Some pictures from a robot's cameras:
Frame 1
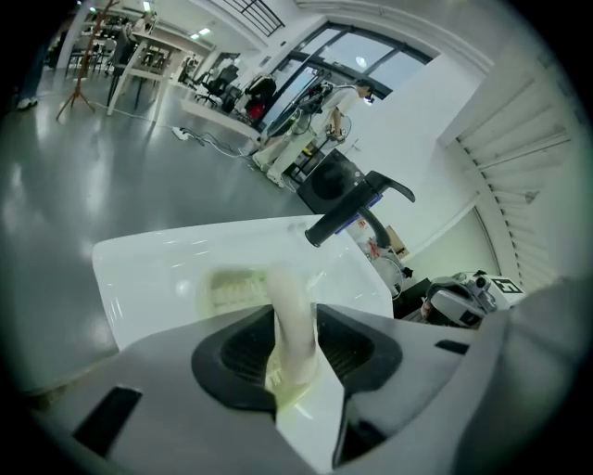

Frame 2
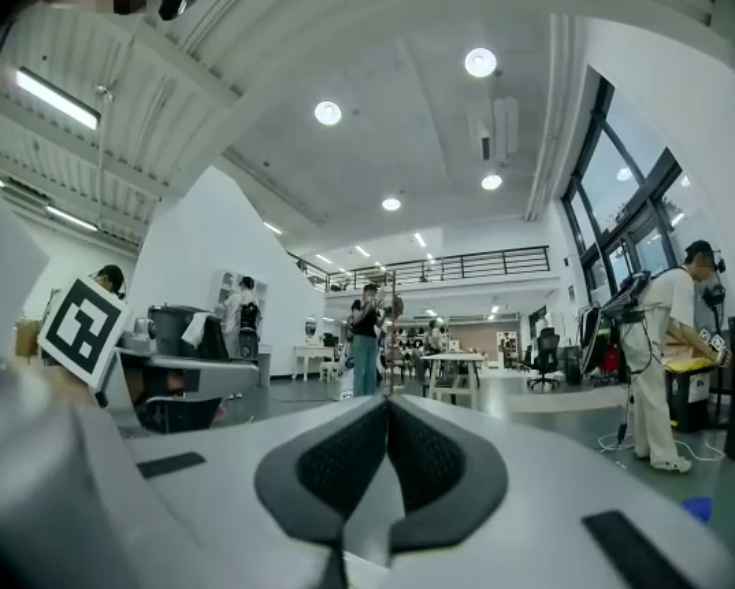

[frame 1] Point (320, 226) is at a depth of 0.27 m.
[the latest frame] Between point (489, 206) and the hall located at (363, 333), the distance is 5.72 m.
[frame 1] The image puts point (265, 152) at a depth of 1.50 m.
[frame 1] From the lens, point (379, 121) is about 1.83 m away.
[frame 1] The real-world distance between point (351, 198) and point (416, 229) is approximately 2.65 m.
